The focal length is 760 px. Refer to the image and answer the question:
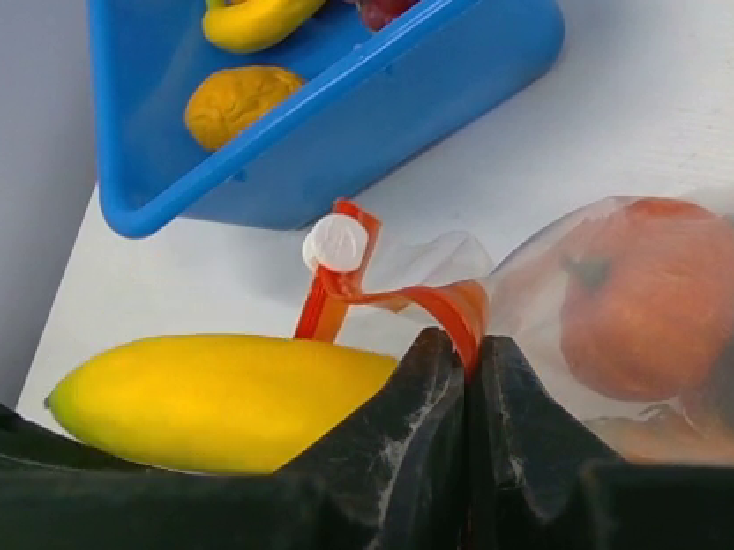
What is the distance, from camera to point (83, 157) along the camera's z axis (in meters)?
0.778

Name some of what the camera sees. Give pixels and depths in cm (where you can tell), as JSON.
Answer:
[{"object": "red-orange fruit", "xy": [655, 293], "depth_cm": 31.0}, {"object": "zipper", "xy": [443, 302]}]

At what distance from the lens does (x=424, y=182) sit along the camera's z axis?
492 mm

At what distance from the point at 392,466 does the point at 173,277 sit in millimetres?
580

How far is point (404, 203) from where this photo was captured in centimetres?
49.8

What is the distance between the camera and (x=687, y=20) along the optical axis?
0.396 m

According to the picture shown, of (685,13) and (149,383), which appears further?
(685,13)

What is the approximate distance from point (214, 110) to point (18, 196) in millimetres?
312

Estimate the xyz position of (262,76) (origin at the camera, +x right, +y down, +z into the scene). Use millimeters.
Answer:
(-69, -136, 532)

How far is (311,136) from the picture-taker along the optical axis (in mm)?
429

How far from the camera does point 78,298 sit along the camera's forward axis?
72.5 centimetres

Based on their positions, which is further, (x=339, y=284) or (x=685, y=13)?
(x=685, y=13)

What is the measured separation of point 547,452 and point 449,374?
3.4 cm

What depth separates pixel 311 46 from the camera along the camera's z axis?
584mm

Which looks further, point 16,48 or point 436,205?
point 16,48

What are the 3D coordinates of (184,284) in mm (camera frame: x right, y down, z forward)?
(-141, 7, 629)

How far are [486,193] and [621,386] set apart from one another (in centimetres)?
18.9

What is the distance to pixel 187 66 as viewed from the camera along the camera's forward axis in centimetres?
58.7
